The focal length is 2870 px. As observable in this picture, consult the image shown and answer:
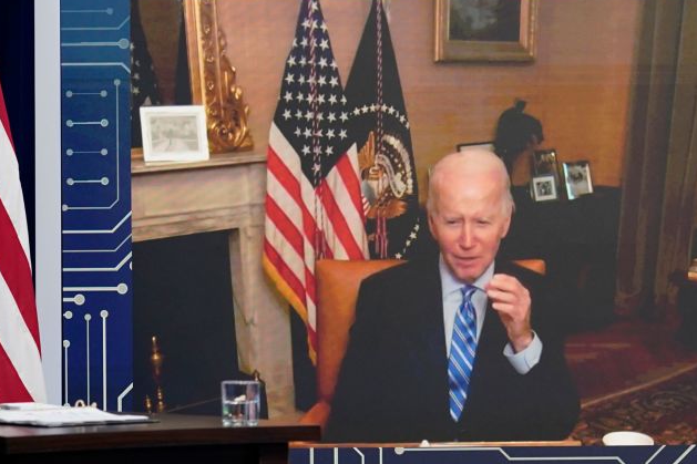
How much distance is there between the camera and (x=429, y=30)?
9.64m

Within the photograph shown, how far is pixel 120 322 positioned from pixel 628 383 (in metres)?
1.72

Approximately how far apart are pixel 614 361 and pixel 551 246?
441mm

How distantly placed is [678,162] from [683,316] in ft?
1.70

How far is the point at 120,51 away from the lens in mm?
9659

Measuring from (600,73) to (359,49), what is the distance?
31.9 inches

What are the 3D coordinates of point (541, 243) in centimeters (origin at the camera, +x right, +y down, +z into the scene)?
(65, 4, 963)

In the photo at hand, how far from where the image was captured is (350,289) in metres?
9.65

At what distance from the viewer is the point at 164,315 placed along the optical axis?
9.67 m

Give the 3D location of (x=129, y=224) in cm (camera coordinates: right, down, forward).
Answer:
(-74, -3, 965)

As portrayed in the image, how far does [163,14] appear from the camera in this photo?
9.65 m

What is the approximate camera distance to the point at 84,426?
6272 millimetres

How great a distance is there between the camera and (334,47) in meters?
9.64

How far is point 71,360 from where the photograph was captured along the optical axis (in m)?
9.67

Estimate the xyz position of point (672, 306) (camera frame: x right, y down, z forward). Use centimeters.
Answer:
(109, 25, 960)

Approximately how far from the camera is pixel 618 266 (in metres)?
9.60

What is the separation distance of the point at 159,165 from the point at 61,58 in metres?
0.49

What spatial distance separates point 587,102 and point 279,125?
1.04 metres
